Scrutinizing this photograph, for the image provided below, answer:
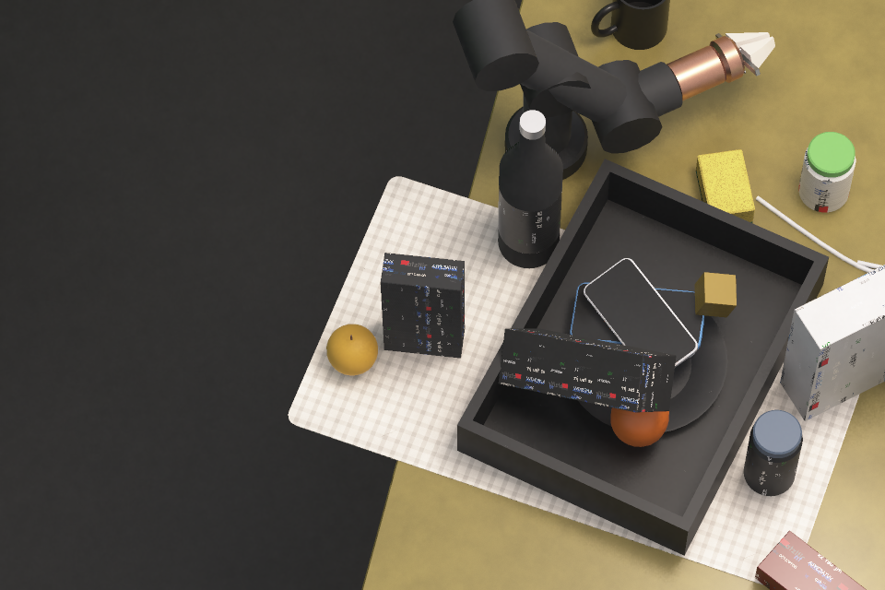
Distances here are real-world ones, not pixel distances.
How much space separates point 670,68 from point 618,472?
0.501 m

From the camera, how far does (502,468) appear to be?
13.032 feet

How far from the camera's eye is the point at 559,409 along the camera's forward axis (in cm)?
401.2

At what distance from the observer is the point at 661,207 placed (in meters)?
4.090

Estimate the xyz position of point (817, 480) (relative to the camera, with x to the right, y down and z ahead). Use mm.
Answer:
(446, 221, 3972)

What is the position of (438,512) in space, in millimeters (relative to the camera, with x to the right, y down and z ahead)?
(-5, 258, 3959)

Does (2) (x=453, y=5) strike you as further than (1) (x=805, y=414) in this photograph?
Yes

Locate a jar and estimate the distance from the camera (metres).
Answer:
[827,171], 4.041 metres

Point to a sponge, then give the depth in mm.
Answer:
[725, 182], 4108 mm

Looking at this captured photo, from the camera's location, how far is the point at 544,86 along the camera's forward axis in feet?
12.953

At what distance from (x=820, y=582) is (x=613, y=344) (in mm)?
368

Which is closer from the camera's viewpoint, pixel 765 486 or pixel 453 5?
pixel 765 486

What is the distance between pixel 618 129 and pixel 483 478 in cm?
45.3

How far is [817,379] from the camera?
390.4cm

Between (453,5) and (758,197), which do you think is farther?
(453,5)

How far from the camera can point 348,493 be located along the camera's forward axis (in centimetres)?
482.7

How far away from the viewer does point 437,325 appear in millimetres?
3973

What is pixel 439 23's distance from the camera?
203.86 inches

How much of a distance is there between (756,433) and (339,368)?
0.513 m
